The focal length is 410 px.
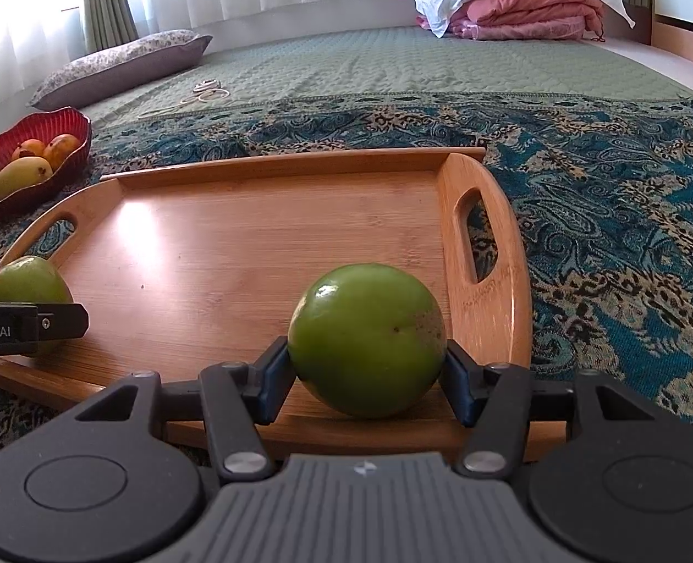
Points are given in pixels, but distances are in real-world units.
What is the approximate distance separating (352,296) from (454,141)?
31.6 centimetres

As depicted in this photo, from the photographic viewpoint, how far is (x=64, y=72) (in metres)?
1.006

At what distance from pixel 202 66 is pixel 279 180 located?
1.092 m

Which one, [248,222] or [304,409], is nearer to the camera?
[304,409]

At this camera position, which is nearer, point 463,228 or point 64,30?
point 463,228

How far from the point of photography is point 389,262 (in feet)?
0.768

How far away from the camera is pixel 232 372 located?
9.9cm

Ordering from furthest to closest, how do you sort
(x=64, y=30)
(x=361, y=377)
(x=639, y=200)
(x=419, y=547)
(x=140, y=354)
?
(x=64, y=30)
(x=639, y=200)
(x=140, y=354)
(x=361, y=377)
(x=419, y=547)

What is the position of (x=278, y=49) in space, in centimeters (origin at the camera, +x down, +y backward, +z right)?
(-76.1, -119.4, -23.5)

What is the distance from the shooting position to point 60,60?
1.143 meters

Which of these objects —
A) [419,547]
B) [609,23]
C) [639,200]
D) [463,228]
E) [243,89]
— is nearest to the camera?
[419,547]

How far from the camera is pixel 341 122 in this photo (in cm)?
43.8

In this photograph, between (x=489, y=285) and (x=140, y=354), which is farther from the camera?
(x=140, y=354)

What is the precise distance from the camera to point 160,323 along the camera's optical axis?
218 mm

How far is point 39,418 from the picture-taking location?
0.173m

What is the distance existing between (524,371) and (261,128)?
0.438 m

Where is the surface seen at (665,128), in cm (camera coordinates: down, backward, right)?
(-18.3, -37.2, 40.0)

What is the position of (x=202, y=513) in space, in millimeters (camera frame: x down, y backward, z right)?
(34, -50, -21)

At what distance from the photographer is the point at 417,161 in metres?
0.316

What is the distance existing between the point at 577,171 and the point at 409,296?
0.922 feet

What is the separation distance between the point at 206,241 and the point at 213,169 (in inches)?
4.00

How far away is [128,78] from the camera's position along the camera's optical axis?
1087mm

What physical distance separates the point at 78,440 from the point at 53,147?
565 millimetres
